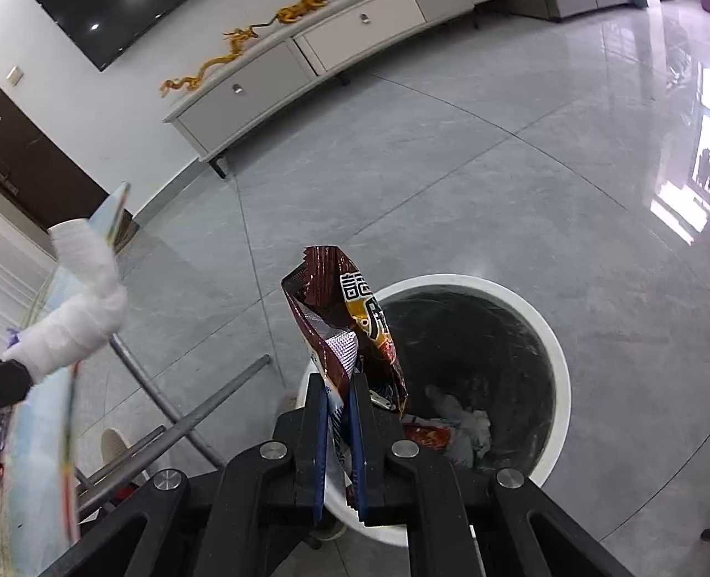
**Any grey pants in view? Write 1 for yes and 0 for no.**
0

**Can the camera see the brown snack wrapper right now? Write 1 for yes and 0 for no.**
1

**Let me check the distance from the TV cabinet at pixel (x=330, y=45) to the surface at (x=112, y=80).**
Roughly 106.4 centimeters.

